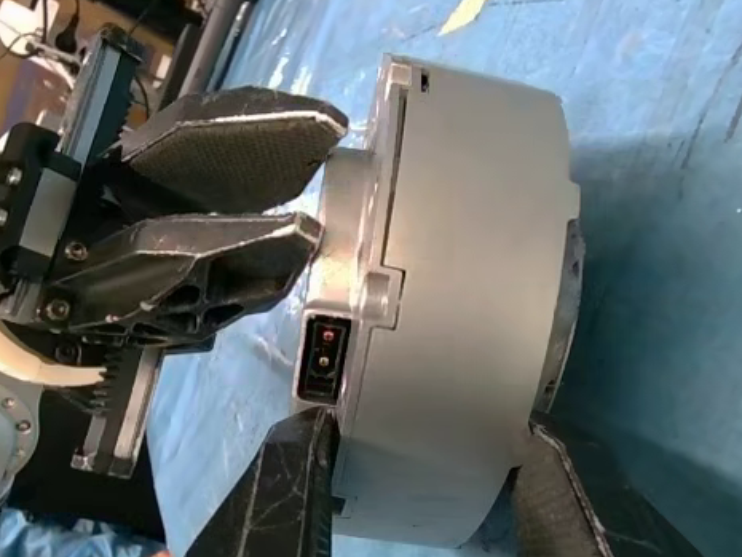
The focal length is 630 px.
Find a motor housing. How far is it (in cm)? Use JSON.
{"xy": [455, 297], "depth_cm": 8.5}
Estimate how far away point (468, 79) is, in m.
0.098
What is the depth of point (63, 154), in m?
0.143
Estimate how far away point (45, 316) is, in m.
0.139
